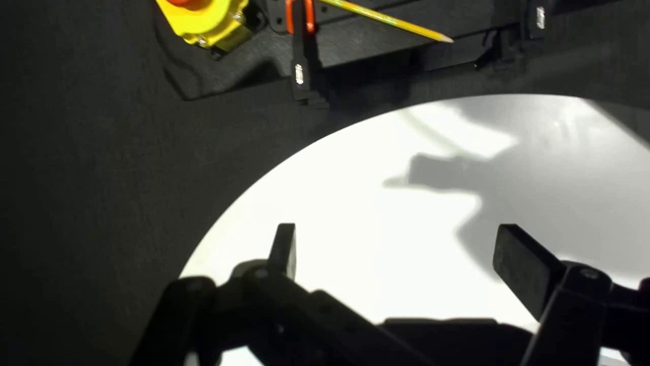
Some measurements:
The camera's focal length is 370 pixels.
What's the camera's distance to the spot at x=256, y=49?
17.3 inches
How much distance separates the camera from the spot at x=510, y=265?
5.8 inches
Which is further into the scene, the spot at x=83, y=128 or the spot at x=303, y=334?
the spot at x=83, y=128
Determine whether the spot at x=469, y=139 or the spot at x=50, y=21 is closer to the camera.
the spot at x=469, y=139
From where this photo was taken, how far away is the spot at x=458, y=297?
18.8 inches
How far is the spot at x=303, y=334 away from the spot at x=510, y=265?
3.9 inches
